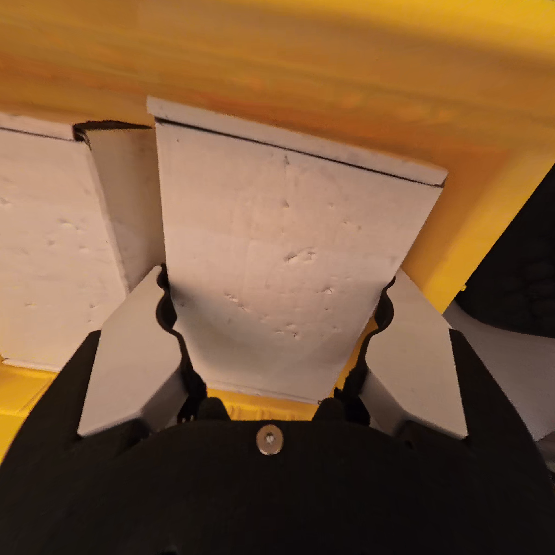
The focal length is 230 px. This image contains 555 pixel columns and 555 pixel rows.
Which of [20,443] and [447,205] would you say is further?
[447,205]

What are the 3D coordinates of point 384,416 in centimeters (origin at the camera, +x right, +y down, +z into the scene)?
(2.9, 3.8, 6.4)

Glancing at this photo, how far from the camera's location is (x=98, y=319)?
0.440 ft

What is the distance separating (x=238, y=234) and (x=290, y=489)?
0.263ft

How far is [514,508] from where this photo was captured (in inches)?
1.72

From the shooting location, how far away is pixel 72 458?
0.167 feet

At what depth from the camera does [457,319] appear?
0.604 feet

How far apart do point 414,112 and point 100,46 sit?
8.7 cm

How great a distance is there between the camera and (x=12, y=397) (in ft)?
0.54

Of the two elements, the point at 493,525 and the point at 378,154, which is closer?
the point at 493,525

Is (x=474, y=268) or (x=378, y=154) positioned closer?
(x=378, y=154)

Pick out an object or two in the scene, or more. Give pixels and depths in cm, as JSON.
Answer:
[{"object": "yellow bin", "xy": [300, 59], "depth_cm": 5.1}]

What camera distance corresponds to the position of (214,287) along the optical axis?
0.371 ft

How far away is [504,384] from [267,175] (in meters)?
0.29

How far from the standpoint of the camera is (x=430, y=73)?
0.04 m

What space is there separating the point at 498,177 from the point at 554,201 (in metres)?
0.07

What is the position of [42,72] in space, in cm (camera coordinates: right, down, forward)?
(-11.0, -9.6, 10.9)

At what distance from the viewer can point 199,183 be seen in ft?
0.28
